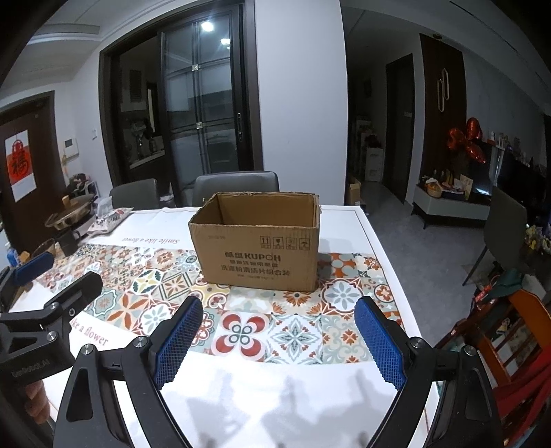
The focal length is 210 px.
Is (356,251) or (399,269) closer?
(356,251)

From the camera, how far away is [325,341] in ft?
1.03

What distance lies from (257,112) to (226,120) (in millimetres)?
288

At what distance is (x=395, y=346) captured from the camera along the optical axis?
68mm

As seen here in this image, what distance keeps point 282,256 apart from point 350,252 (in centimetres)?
22.9

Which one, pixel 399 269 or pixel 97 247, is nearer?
pixel 97 247

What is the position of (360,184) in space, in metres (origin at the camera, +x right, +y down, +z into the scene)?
(0.619, -0.403, 1.503)

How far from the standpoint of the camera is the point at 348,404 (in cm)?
21.5

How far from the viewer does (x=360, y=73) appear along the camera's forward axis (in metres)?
2.86

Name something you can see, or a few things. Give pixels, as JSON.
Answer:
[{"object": "red wooden chair", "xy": [510, 331]}]

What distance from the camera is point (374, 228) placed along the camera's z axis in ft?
6.61

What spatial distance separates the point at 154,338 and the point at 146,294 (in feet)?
1.41

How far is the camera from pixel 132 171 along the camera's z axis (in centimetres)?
181.6

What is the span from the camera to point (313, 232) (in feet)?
1.08

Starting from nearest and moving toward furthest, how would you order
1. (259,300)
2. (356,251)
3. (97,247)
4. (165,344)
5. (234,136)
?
1. (165,344)
2. (259,300)
3. (356,251)
4. (97,247)
5. (234,136)

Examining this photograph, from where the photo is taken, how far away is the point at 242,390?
24.5cm

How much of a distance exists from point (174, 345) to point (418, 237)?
7.488 ft

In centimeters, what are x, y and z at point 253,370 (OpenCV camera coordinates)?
(-3.8, 20.0, 27.4)
